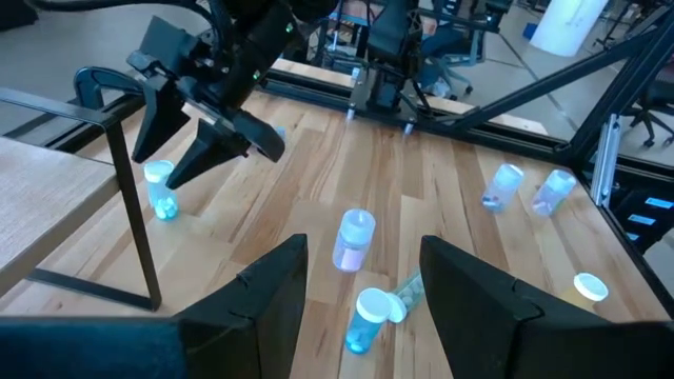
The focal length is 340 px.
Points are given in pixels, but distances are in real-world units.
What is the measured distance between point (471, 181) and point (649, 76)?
1.004 feet

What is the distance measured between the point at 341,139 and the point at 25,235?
0.441m

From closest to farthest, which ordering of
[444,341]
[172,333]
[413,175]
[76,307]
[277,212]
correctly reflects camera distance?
[172,333]
[444,341]
[76,307]
[277,212]
[413,175]

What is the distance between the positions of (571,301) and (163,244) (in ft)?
1.326

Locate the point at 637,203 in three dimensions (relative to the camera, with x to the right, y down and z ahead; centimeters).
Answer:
(55.6, 2.1, 62.8)

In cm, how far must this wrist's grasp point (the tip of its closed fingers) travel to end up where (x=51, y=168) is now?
18.9

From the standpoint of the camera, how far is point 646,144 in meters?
2.921

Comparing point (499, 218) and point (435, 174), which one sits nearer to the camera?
point (499, 218)

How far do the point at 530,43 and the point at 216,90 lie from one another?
4.877m

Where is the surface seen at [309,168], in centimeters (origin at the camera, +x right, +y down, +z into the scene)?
(-4.2, -3.3, 47.9)

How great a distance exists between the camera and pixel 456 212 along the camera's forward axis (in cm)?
46.1

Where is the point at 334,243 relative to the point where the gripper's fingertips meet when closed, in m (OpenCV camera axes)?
(-0.015, 0.038, 0.272)

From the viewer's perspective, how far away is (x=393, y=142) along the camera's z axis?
576mm

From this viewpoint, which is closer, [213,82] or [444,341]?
[444,341]

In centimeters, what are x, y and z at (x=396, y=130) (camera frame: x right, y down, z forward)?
(10.2, -11.1, 61.0)

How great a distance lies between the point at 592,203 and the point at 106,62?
2.955 metres

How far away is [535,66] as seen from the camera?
3.586 metres

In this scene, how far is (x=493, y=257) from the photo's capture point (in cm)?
40.8

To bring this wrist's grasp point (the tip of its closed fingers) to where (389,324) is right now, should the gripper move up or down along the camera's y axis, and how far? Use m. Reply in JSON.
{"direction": "down", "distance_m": 0.105}

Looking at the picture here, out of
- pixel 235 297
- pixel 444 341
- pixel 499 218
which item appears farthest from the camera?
pixel 499 218

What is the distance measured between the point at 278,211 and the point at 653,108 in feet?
13.366

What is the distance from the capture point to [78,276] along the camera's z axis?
11.79 inches

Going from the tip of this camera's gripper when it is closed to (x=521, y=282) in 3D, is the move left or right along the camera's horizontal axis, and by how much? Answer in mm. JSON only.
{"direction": "right", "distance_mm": 30}

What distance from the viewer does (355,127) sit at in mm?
591

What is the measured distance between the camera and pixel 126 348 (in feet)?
0.114

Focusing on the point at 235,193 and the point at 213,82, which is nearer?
the point at 213,82

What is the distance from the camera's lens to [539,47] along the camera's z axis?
158.70 inches
